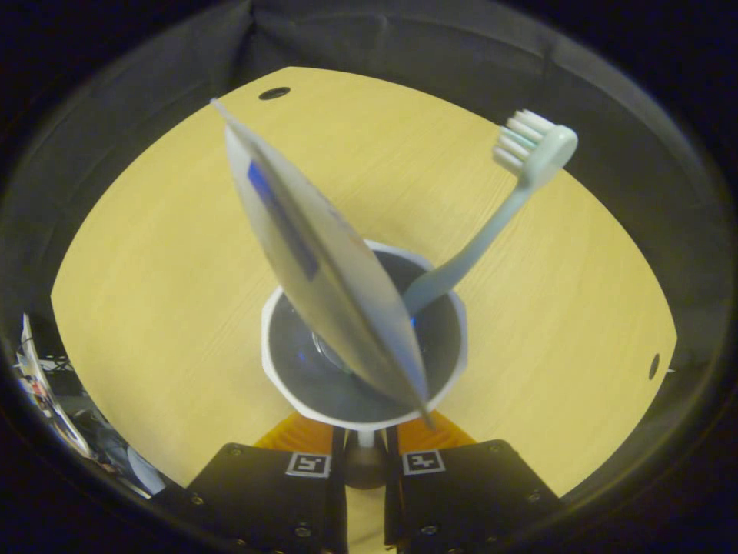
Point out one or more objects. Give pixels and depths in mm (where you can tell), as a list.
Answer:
- pale toothbrush (485, 231)
- toothpaste tube (308, 246)
- white cup (271, 362): 80 mm
- wooden desktop (162, 254)

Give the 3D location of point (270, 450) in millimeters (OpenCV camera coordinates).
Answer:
(-35, 70, 62)

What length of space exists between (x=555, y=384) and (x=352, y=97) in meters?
0.59

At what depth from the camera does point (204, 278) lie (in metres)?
0.24

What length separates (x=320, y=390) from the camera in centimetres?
9.8

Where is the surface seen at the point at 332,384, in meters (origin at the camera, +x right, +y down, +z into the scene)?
(-0.018, 0.060, 0.111)

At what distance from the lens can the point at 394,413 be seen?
8.3 centimetres

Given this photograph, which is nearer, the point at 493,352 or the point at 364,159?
the point at 493,352

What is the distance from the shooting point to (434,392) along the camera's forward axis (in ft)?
0.27

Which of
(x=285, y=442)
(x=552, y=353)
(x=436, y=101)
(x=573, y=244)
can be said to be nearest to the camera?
(x=285, y=442)

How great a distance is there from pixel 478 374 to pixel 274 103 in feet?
1.93

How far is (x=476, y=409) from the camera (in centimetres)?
20.3

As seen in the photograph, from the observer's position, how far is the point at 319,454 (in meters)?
0.07

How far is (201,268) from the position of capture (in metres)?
0.25

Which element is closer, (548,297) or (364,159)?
(548,297)

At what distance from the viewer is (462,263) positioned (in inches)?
2.91

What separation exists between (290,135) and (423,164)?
205mm

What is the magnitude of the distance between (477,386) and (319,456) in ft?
0.67
